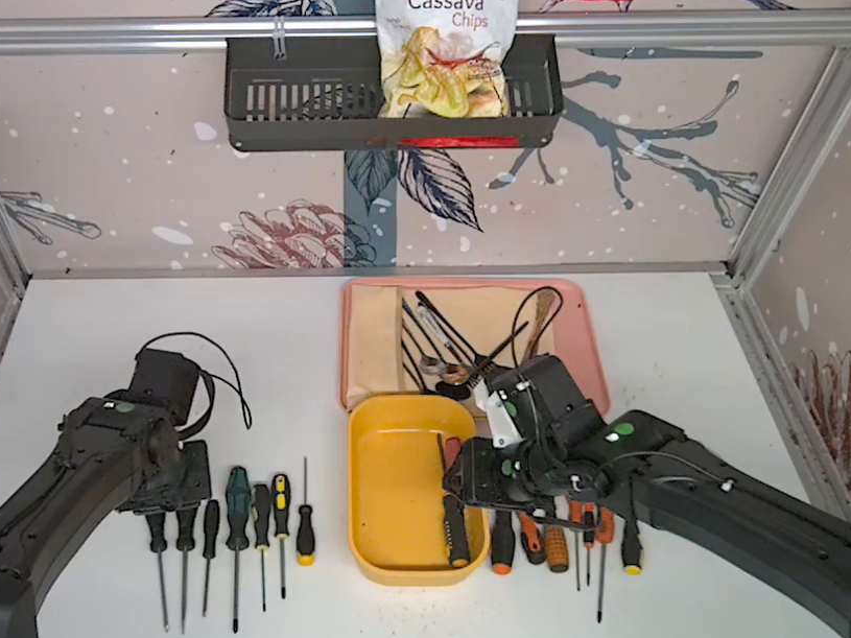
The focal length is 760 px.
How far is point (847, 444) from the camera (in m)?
1.03
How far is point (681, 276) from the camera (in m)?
1.23
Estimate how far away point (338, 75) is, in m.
0.97
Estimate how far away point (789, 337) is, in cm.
116.6
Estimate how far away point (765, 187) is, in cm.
116.0
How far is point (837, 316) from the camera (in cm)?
109.3
